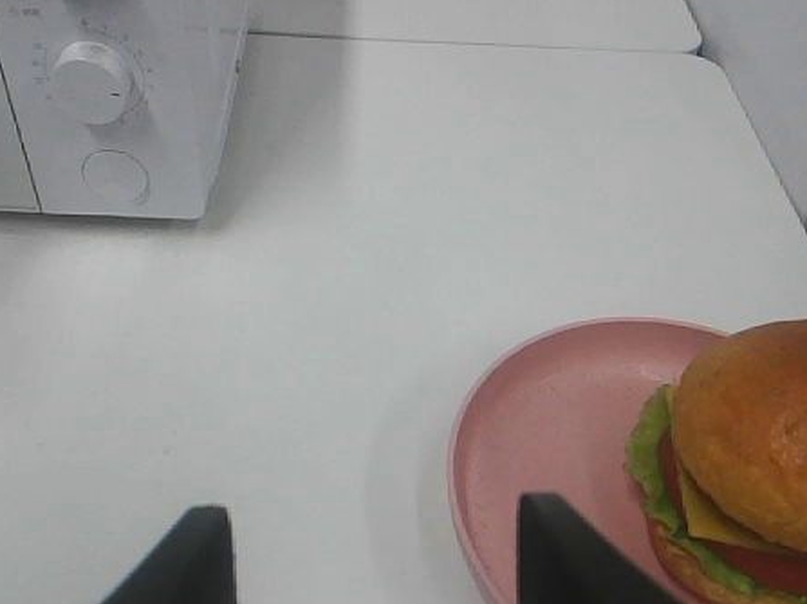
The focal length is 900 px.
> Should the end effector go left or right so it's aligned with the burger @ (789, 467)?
right
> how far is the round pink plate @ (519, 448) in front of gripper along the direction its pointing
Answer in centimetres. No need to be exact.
27 centimetres
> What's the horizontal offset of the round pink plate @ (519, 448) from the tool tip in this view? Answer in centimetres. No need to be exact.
right: 8 centimetres
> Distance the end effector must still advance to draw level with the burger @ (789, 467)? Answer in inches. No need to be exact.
7 inches
